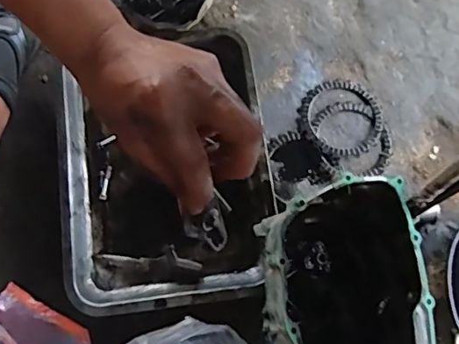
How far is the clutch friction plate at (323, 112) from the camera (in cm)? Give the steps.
Endpoints: (297, 119), (383, 119)
Real size ≈ 12.0 cm
Size in pixels = 383 - 297 = 86 px
Focal length ≈ 510 px
Distance from the camera = focal length × real size / size in pixels = 510 × 12.0 / 86 = 71.2 cm
